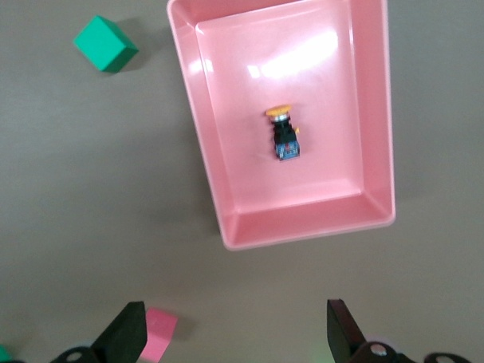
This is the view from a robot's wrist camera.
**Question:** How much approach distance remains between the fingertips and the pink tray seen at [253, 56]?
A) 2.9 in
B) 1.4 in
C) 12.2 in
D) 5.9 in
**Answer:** C)

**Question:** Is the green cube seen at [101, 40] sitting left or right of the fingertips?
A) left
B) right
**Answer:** A)

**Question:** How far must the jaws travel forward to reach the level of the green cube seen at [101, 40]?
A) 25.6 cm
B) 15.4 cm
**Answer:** A)

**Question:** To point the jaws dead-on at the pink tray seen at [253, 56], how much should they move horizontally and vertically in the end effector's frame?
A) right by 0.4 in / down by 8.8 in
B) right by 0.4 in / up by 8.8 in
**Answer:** B)

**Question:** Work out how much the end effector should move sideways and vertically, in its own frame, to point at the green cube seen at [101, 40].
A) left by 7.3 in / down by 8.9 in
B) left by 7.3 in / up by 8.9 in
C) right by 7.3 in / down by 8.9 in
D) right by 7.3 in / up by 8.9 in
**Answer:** B)

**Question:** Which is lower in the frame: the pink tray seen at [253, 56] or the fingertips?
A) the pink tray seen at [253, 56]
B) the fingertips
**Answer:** B)

